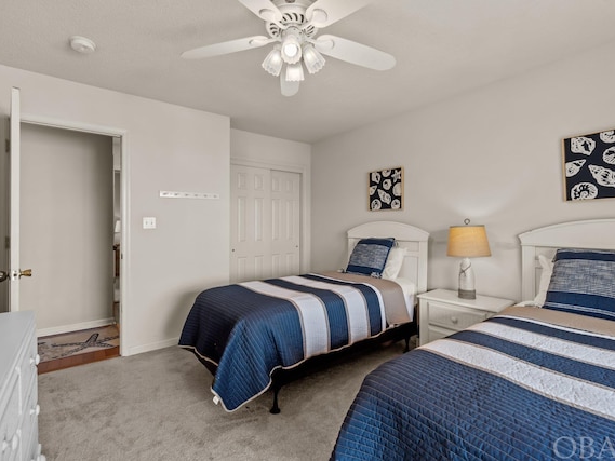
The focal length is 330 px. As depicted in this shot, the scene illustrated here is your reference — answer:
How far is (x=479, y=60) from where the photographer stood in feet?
8.03

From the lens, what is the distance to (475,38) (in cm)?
215

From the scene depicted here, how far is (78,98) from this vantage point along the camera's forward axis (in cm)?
271

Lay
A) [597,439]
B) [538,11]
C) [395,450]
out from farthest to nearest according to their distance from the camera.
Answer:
[538,11] > [395,450] > [597,439]

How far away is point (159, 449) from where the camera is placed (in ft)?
5.71

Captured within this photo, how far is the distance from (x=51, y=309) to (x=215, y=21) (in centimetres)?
351

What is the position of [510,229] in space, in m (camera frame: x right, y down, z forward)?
(1.67, -0.01, 2.75)

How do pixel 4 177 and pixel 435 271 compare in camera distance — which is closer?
pixel 4 177

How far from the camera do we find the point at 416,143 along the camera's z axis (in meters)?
3.44

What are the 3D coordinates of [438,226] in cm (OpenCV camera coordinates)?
(129, -4, 327)

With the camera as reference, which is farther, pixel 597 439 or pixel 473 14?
pixel 473 14

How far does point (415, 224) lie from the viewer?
346cm

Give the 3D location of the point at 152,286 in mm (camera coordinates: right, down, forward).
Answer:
(-1493, 542, 3108)

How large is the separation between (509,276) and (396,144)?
1.75 metres

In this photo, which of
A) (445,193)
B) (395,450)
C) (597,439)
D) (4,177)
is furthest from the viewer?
(445,193)

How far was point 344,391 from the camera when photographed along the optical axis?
2.38 metres

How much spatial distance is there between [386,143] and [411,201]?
0.75 meters

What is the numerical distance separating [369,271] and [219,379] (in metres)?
1.83

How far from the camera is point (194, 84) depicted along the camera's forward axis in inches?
109

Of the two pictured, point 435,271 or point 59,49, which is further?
point 435,271

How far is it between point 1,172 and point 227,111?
77.5 inches

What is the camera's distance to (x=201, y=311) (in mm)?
2477

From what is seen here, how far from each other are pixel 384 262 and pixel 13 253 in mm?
2848
